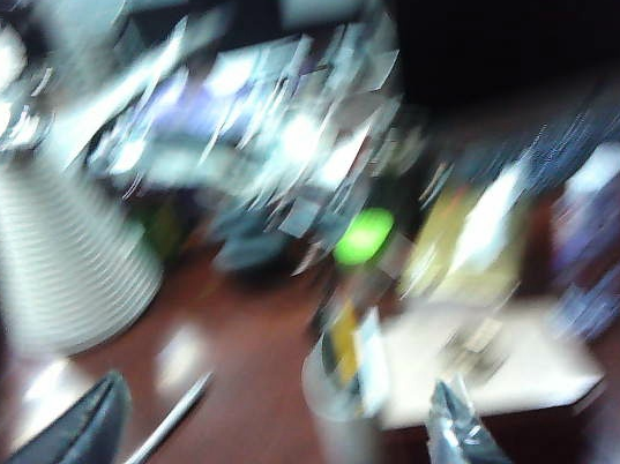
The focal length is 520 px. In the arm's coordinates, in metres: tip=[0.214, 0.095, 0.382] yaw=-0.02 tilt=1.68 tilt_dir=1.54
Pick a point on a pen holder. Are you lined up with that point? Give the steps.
Pen holder: pixel (348, 399)
Spot straight below the gripper: below the picture
Gap right in the picture ≈ -0.021 m
Gap up in the picture ≈ 0.216 m
Picture right, in the arm's axes = (cos(yaw), sin(yaw)) = (cos(-0.02), sin(-0.02)) = (1.000, -0.020)
Picture up, in the arm's axes = (-sin(yaw), cos(yaw)) = (0.020, 1.000)
Move = gap right * picture right + gap up * picture up = -0.021 * (1.000, -0.020) + 0.216 * (0.020, 1.000) = (-0.017, 0.216) m
Target = tip + move = (0.214, 0.095) + (-0.017, 0.216) = (0.197, 0.311) m
Length of the move = sqrt((-0.017)^2 + 0.216^2) = 0.217 m
Lined up (within 0.02 m)? 0.217 >= 0.02, so no
